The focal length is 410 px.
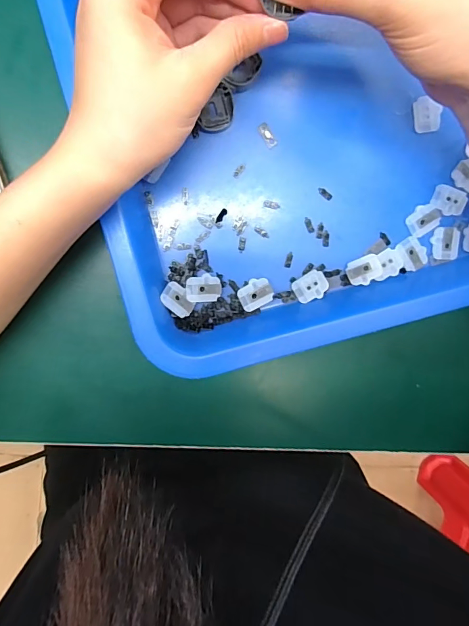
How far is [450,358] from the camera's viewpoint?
0.948 ft

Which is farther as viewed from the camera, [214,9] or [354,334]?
[354,334]

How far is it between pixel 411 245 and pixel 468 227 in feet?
0.140

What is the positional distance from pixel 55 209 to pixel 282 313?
148 millimetres

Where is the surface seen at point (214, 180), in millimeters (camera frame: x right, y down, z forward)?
(-12, -83, 248)

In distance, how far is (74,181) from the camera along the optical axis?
0.173 metres

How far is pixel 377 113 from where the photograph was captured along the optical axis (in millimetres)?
250

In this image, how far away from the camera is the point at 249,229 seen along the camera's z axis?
0.837 ft

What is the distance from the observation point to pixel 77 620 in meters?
0.184

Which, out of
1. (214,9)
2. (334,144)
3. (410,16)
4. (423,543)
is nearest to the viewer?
(410,16)

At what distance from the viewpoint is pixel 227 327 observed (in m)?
0.262

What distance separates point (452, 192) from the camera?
0.260m

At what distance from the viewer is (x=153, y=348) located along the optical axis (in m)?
0.233

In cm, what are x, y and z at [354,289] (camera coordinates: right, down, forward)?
(7.7, -1.6, 26.5)

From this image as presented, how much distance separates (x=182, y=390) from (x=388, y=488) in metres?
1.052

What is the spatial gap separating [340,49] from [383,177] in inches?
3.27

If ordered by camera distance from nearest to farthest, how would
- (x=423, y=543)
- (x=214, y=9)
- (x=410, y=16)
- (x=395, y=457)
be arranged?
(x=410, y=16)
(x=214, y=9)
(x=423, y=543)
(x=395, y=457)

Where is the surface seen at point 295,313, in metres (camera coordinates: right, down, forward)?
(0.039, -0.001, 0.265)

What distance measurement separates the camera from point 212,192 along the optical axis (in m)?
0.249

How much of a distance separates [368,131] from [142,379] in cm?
21.3

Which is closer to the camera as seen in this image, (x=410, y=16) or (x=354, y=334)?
(x=410, y=16)

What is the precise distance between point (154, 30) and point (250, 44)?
45 millimetres

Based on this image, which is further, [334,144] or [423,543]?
[334,144]
